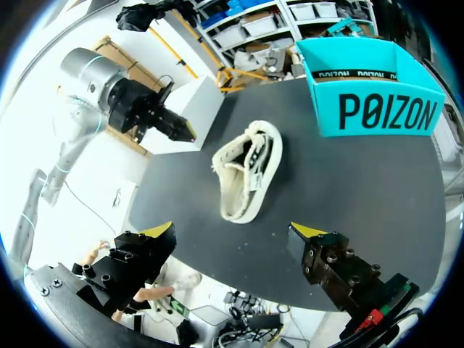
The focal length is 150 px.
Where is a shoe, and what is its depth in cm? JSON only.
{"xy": [245, 164], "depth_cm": 28.6}
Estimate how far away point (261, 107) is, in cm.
48.5
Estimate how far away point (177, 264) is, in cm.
123.5
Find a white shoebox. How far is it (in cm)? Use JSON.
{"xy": [197, 101], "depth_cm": 50.9}
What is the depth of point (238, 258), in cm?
30.1
